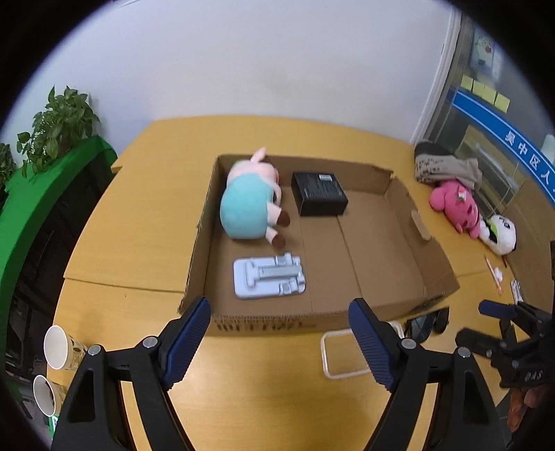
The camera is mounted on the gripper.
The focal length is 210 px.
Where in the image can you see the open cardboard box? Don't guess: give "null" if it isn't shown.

298,322

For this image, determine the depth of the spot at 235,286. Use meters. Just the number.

0.305

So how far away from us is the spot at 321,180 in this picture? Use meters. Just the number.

0.439

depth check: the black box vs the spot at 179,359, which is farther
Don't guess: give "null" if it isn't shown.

black box

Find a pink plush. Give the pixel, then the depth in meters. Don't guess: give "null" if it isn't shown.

454,205, 0.472 m

